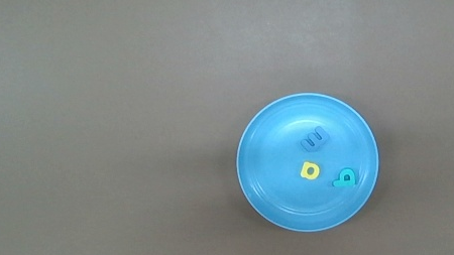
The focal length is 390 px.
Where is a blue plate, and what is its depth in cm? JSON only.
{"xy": [307, 154], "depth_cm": 56.2}
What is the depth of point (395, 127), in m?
0.559
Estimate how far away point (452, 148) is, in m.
0.561
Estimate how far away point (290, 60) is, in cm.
55.0
